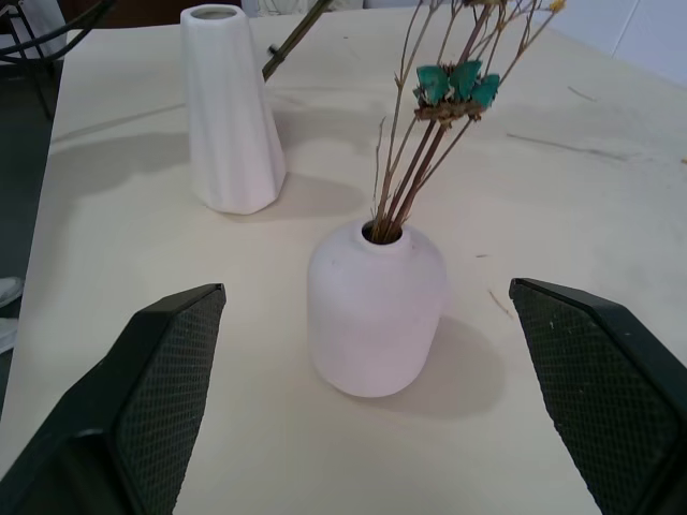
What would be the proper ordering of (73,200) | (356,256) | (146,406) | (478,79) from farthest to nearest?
(73,200), (356,256), (478,79), (146,406)

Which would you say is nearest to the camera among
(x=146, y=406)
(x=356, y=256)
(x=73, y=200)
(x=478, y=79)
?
(x=146, y=406)

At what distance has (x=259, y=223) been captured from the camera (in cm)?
35.9

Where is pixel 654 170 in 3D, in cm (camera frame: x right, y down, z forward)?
(32.7, -8.9, 42.8)

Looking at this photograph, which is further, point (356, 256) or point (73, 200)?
point (73, 200)

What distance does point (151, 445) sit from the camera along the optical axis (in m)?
0.06

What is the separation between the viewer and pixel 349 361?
21.7cm

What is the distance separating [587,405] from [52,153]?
48.8 cm

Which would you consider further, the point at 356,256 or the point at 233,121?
the point at 233,121

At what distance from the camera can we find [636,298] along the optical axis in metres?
0.30

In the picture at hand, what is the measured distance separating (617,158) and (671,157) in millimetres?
62

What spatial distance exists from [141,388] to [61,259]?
31.6 cm

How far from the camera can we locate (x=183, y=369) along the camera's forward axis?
0.07 metres

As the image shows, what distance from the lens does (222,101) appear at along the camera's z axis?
299mm

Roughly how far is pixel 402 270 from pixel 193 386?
0.426 feet

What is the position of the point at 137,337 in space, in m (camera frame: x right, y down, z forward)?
(-0.033, 0.013, 0.069)

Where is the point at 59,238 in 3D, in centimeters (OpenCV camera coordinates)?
(-22.1, -1.4, 33.2)

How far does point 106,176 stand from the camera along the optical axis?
392mm

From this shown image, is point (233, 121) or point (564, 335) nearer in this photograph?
point (564, 335)

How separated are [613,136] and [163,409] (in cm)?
55.2

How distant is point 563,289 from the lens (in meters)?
0.09

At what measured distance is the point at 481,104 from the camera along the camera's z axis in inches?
5.98
